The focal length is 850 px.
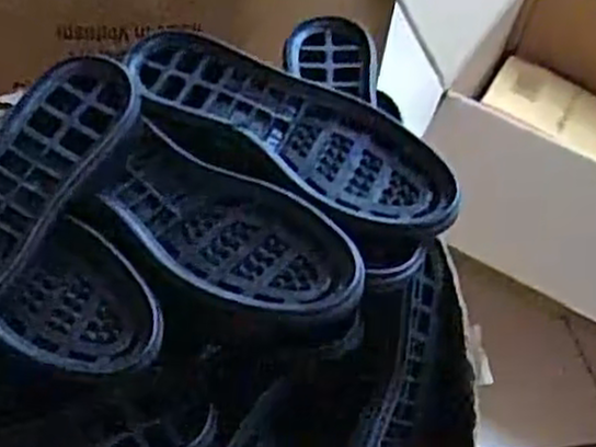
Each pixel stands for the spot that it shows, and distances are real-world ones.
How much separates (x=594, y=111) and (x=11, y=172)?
75.3cm

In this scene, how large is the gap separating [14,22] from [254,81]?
0.34m

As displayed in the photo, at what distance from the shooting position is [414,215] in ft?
1.81

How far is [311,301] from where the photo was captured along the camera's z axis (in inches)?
19.83

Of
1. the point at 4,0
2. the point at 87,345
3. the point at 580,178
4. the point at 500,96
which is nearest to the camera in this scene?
the point at 87,345

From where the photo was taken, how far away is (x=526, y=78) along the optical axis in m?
1.06

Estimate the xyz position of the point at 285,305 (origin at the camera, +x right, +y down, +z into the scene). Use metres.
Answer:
(-0.008, 0.049, 0.506)

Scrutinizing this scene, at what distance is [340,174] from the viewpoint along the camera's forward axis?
0.57 m

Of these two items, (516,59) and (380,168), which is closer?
(380,168)

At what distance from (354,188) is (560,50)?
603mm

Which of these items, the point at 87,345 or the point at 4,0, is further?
the point at 4,0

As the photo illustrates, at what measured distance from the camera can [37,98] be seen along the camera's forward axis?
0.54 meters

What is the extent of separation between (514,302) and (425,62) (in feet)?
1.01

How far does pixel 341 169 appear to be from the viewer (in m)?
0.57

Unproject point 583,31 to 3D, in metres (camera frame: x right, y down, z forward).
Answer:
(0.344, -0.232, 1.042)

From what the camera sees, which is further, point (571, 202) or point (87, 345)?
point (571, 202)

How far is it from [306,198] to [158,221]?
97 mm

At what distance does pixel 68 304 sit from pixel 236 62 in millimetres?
210

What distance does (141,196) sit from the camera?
0.56 meters

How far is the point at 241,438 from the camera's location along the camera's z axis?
1.779ft

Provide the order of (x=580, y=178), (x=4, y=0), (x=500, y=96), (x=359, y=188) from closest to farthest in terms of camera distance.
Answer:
(x=359, y=188), (x=4, y=0), (x=580, y=178), (x=500, y=96)

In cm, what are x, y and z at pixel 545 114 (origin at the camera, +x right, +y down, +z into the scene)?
(29.1, -12.8, 101.6)

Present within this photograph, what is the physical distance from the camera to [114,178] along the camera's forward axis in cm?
55.9
